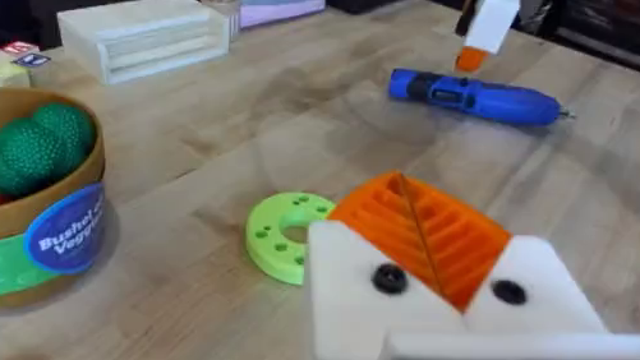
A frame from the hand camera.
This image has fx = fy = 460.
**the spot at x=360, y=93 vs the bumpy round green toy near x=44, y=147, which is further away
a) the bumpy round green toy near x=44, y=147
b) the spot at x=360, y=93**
b

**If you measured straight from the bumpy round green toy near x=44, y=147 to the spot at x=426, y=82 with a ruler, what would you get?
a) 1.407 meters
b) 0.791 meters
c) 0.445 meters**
c

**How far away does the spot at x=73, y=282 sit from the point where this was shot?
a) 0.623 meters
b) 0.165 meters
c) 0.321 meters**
c

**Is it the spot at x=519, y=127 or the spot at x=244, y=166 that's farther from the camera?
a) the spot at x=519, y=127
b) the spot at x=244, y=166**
a

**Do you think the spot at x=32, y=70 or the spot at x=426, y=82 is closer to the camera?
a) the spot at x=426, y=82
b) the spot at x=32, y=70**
b

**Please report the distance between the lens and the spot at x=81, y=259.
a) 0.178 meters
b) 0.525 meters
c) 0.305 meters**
c

